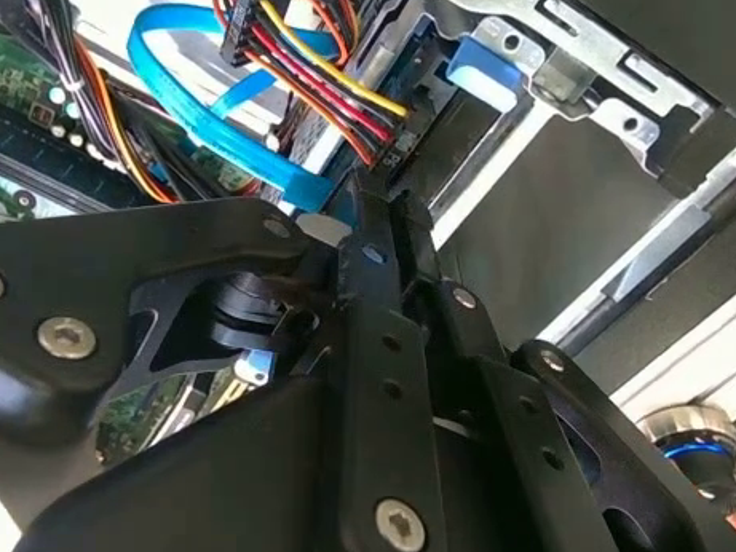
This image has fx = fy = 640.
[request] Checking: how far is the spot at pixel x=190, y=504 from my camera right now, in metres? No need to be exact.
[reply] 0.07 metres.
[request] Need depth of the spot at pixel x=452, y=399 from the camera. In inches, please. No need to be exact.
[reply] 4 inches.
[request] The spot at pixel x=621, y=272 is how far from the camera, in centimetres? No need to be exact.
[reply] 17 centimetres.
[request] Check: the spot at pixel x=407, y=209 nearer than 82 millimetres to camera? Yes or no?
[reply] No.
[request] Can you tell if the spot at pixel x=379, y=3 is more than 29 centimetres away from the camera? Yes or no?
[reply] No.
